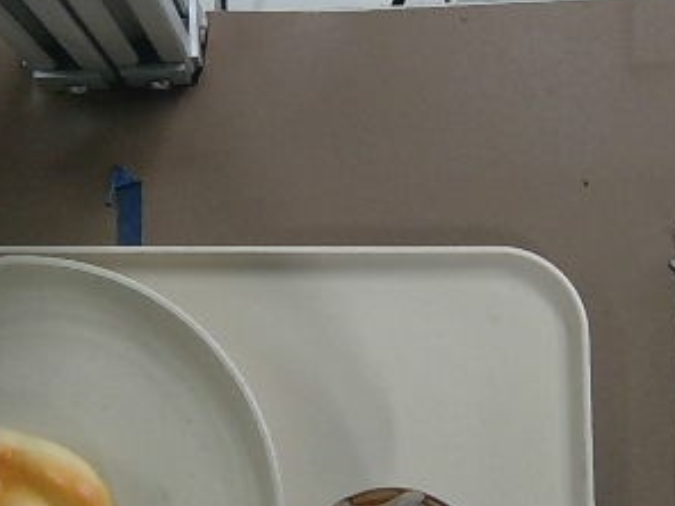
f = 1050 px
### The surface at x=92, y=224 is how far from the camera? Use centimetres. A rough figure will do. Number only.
43

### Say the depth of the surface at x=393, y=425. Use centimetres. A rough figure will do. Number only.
42

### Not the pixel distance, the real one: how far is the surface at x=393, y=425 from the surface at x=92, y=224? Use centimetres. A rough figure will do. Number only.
15

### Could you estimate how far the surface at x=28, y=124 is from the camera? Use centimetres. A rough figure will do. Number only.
43

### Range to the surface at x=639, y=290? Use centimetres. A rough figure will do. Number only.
42

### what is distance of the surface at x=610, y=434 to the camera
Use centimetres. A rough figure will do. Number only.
42

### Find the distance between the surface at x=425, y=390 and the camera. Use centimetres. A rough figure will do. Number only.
42

